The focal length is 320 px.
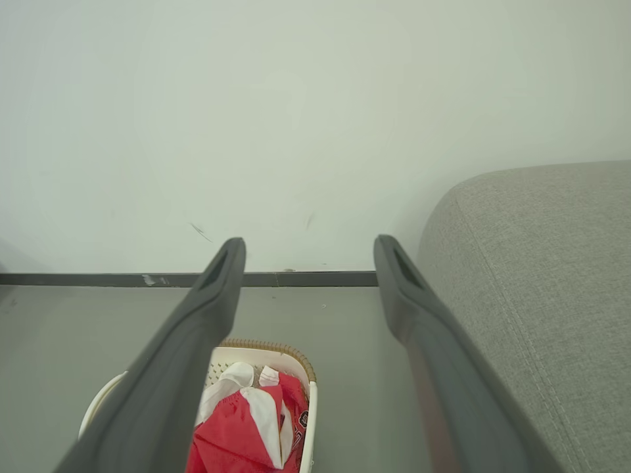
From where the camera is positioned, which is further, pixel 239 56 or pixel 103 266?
pixel 103 266

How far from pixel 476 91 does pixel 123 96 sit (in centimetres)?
58.1

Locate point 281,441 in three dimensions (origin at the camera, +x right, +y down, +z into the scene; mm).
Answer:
(-42, 262, 409)

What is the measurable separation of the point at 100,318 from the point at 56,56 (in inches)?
23.04

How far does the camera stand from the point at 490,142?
0.532m

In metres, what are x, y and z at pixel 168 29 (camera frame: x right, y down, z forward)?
(-0.225, -0.320, 0.477)

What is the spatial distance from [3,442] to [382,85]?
91.8 cm

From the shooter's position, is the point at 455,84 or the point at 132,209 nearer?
the point at 455,84

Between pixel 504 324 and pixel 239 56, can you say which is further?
pixel 239 56

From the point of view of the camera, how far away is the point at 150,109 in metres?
0.558

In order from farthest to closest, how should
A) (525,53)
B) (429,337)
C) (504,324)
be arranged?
(525,53)
(504,324)
(429,337)

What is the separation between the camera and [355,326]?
26.61 inches

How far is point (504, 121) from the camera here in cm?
50.9

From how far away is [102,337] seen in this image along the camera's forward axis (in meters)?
0.723

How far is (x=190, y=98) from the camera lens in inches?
21.21

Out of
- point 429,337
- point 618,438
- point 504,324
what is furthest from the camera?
point 504,324

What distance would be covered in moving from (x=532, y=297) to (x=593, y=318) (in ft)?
0.137

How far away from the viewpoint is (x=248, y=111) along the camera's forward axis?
543mm

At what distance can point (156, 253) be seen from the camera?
77.5cm

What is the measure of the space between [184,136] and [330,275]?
0.423 m

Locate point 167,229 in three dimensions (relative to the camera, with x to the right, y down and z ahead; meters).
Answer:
(-0.338, -0.016, 0.725)

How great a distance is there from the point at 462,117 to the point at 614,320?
37.5 cm

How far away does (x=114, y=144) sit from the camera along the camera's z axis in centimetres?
60.9
